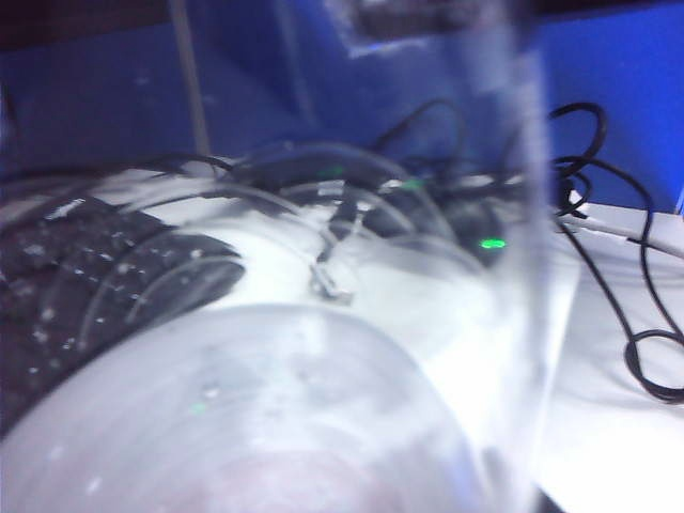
the spot at pixel (642,137) depth estimate = 42.3 cm.
the spot at pixel (647,368) depth estimate = 29.1 cm.
the spot at pixel (667,104) depth estimate = 40.5 cm.
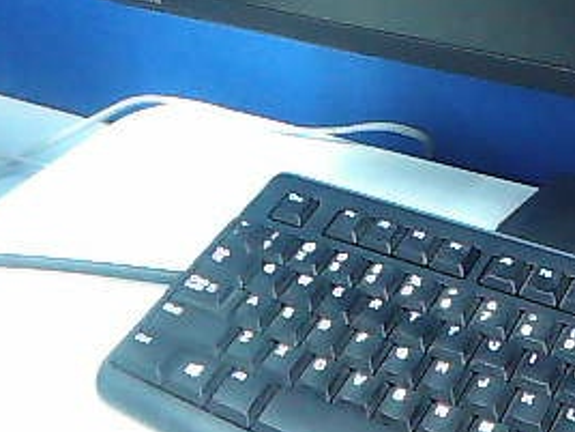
the spot at pixel (129,160) depth estimate = 60.5 cm.
the spot at pixel (271,185) depth estimate = 50.8 cm.
the spot at pixel (112,396) depth estimate = 43.2 cm.
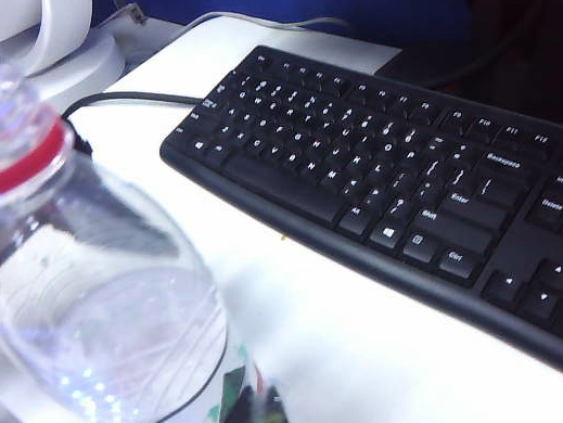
the spot at pixel (320,132) depth estimate = 38.5 cm.
the spot at pixel (494,330) depth estimate = 27.2 cm.
the spot at pixel (411,215) depth estimate = 31.6 cm.
